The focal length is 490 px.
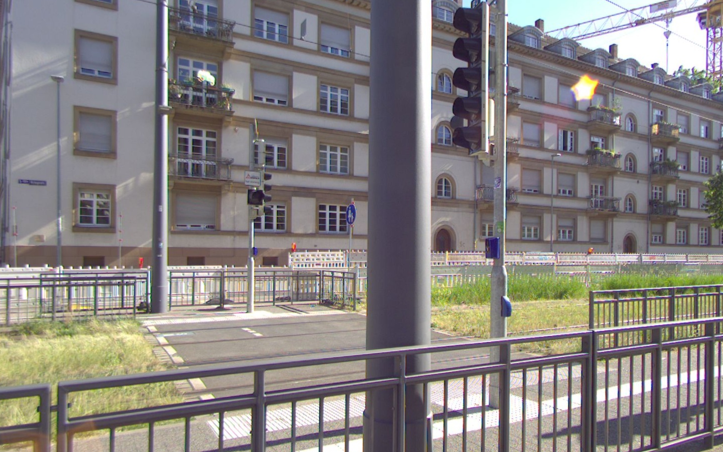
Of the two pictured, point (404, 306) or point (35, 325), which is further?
point (404, 306)

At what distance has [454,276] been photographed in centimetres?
1607

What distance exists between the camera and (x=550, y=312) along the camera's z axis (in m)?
11.0

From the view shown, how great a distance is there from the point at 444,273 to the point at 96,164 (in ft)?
51.8

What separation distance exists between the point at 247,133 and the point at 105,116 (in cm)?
625

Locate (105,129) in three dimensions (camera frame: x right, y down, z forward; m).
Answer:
(-11.28, -4.07, 22.34)

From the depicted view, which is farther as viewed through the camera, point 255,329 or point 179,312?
point 179,312

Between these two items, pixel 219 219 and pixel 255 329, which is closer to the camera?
pixel 255 329

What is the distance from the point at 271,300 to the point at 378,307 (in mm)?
3357

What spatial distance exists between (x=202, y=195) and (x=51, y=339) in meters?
16.8

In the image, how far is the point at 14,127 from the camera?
2066 cm

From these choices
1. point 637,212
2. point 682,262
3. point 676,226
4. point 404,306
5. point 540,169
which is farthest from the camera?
point 676,226

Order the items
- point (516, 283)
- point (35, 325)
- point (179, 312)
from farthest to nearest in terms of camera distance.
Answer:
point (516, 283)
point (179, 312)
point (35, 325)

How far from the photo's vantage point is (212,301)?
44.9ft

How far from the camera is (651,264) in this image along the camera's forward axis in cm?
2262

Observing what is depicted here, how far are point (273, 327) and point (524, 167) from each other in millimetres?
28868

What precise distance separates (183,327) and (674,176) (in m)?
44.3

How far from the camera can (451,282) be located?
15.3 m

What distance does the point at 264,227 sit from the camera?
84.0ft

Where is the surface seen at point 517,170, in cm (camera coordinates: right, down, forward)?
(1075, -364, 3382)

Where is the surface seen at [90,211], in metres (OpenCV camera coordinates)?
(-11.84, -0.60, 22.02)

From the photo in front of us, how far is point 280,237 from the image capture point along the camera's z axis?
25.8m

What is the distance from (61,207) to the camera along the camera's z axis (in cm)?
2129
